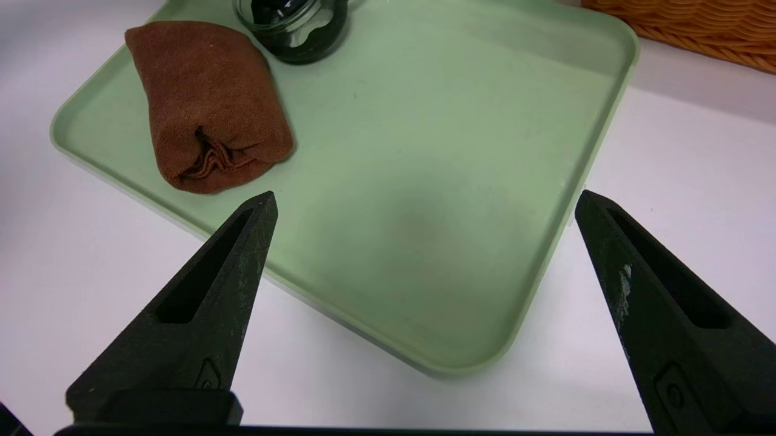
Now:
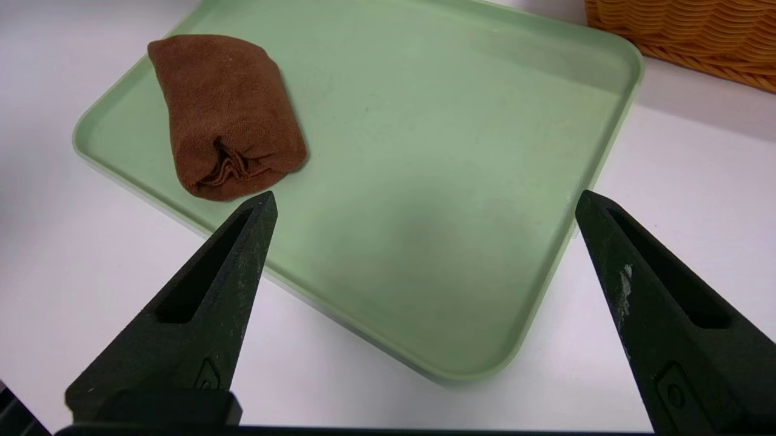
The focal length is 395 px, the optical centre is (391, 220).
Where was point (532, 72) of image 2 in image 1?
[524, 56]
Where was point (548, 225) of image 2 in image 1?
[542, 213]
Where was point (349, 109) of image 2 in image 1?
[337, 97]
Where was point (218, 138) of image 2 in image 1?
[200, 128]
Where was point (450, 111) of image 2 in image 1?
[441, 97]
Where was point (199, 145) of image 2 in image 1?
[180, 136]
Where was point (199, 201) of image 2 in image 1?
[182, 194]
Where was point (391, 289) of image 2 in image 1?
[382, 282]
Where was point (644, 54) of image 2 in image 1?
[639, 35]
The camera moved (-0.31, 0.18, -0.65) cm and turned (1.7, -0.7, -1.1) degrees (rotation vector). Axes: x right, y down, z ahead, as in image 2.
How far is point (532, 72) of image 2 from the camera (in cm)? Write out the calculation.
Same point in image 1: (524, 56)
Lens distortion: small
Corrected for the turn = (524, 56) rotated by (-1.7, 0.7, 1.1) degrees = (531, 72)
Parallax in x = 531 − 532 = -1 px, too small to triangulate
Depth ≈ 29.2 cm
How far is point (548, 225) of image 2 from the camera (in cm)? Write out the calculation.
Same point in image 1: (542, 213)
Lens distortion: small
Corrected for the turn = (542, 213) rotated by (-1.7, 0.7, 1.1) degrees = (548, 228)
Parallax in y = 228 − 225 = 3 px, too small to triangulate
Depth ≈ 24.0 cm
